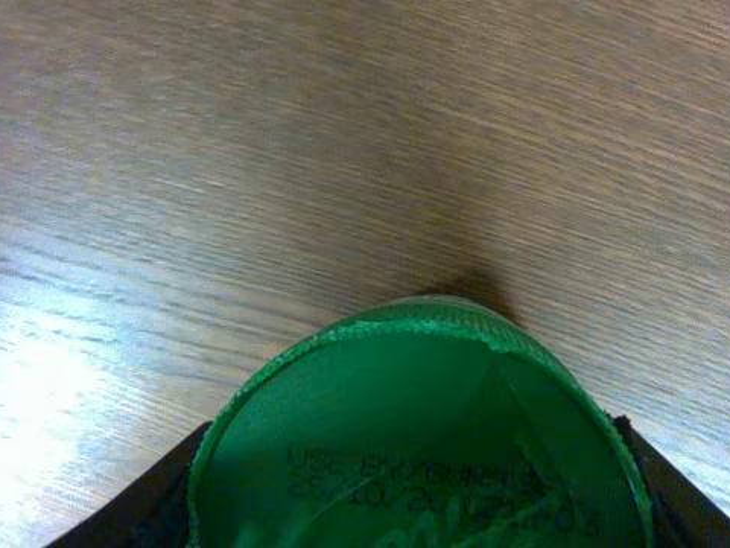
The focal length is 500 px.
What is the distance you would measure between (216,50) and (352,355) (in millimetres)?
116

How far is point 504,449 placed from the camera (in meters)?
0.066

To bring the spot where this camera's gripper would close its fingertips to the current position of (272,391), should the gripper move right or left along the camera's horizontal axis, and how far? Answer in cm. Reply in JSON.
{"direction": "left", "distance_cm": 2.0}

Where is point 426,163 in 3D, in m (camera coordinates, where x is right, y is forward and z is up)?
(0.018, 0.140, 0.032)

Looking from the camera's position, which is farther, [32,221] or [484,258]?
[32,221]

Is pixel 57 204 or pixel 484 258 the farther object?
pixel 57 204

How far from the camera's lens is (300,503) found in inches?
2.70

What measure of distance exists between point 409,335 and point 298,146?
0.094 metres

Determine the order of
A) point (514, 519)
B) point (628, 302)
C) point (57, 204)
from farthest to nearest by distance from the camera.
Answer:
point (57, 204) → point (628, 302) → point (514, 519)

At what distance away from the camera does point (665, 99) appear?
12.4 cm

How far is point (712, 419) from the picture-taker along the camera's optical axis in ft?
0.449

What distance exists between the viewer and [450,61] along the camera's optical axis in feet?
0.439

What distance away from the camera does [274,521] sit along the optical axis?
0.225 ft

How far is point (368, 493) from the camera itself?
0.067 metres

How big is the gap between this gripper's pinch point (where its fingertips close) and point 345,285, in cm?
6.6

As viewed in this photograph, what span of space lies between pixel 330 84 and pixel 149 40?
0.056 meters

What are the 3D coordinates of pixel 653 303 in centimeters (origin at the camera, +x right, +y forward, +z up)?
(8.2, 13.4, -0.8)

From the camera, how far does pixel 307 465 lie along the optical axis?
69 mm

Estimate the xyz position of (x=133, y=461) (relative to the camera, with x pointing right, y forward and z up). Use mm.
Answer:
(-81, 180, -66)

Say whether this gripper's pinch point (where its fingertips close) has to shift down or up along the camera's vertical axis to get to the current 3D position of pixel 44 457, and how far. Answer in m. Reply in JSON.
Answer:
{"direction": "down", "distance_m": 0.032}

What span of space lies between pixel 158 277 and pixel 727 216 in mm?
170

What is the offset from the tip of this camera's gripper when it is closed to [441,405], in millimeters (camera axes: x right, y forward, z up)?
(3, -27, 16)

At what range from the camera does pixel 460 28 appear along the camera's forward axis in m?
0.132

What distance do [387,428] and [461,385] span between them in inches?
0.47

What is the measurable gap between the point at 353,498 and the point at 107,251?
0.437ft

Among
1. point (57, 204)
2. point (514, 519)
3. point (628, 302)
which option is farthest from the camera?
point (57, 204)

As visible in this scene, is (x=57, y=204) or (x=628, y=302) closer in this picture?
(x=628, y=302)
